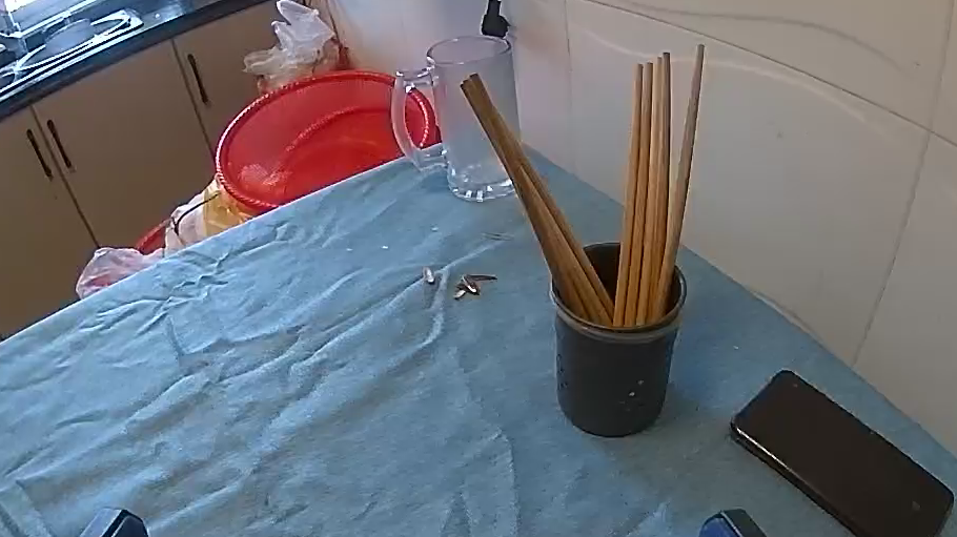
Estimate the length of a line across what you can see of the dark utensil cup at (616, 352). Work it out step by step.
Actual span: about 7.0 cm
Edge pixels: (557, 356), (672, 350)
Span in pixels = sqrt((672 - 557)^2 + (356 - 350)^2) = 115 px
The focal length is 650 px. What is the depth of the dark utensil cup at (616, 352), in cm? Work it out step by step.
Distance from the camera = focal length * actual span / span in pixels = 650 * 7.0 / 115 = 39.6 cm
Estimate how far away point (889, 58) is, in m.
0.368
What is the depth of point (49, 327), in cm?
59.5
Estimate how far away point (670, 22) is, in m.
0.559
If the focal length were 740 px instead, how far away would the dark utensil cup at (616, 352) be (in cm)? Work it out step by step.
Distance from the camera = focal length * actual span / span in pixels = 740 * 7.0 / 115 = 45.0 cm
